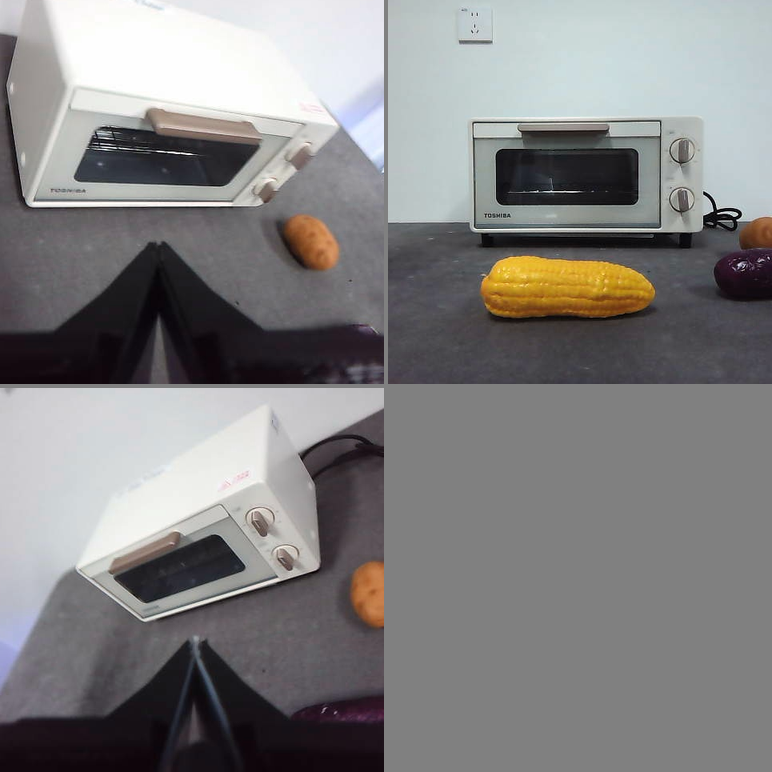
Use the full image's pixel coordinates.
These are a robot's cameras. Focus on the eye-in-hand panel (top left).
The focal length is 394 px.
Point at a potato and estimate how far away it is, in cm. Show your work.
Location: (312, 241)
Opposite edges: (295, 216), (326, 269)
Size in pixels = sqrt((326 - 295)^2 + (269 - 216)^2) = 61 px
Actual size: about 8.9 cm
Distance from the camera = focal length * actual size / size in pixels = 394 * 8.9 / 61 = 57.5 cm
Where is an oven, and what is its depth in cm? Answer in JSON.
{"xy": [160, 114], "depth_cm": 36.8}
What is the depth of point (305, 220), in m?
0.610
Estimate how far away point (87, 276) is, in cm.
44.4
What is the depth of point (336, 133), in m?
1.004
